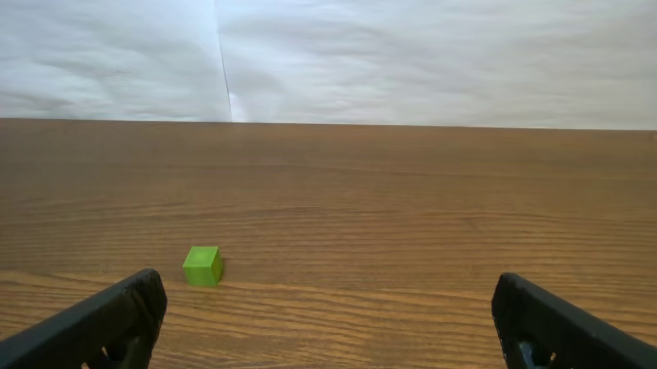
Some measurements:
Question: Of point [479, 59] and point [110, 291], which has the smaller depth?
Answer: Point [110, 291] is nearer the lens.

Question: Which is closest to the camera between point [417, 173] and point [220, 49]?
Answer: The closer one is point [417, 173].

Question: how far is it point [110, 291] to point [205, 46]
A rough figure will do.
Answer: Close to 58 centimetres.

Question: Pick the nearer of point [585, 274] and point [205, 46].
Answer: point [585, 274]

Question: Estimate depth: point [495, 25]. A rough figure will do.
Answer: Close to 53 centimetres.

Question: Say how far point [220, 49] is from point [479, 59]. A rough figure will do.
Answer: 44 centimetres or so.

